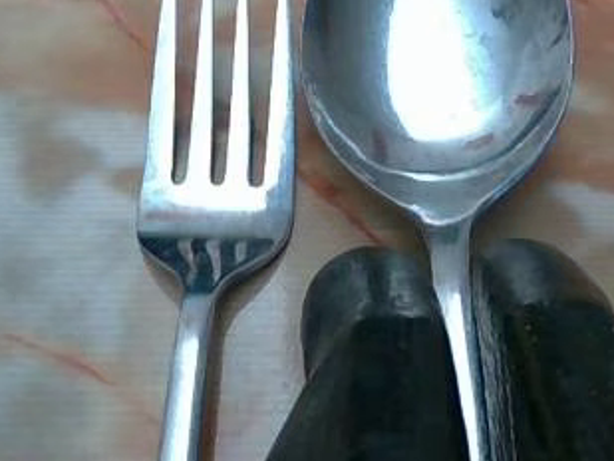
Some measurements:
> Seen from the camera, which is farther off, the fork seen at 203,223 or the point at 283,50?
The point at 283,50
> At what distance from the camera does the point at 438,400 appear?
~70 mm
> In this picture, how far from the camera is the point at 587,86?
~145 mm
